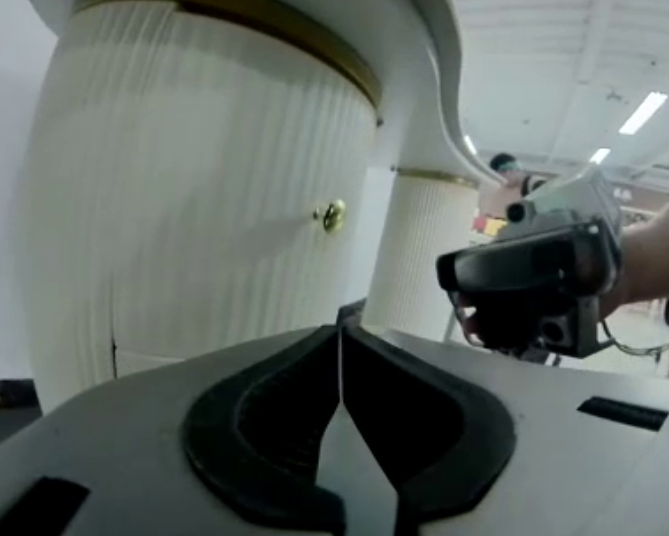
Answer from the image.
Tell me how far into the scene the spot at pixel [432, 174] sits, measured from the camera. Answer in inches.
27.5 inches.
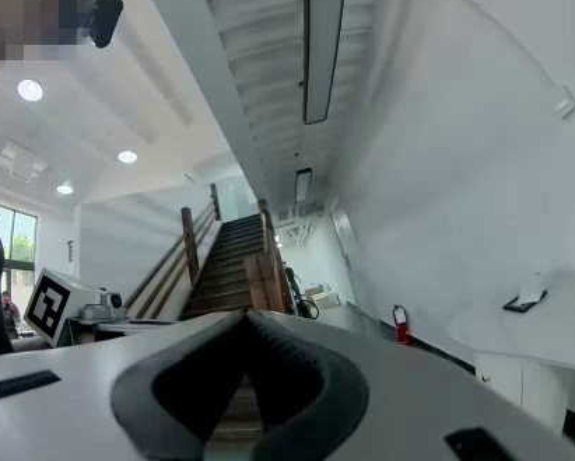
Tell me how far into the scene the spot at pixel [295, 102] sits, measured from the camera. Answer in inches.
73.1 inches.
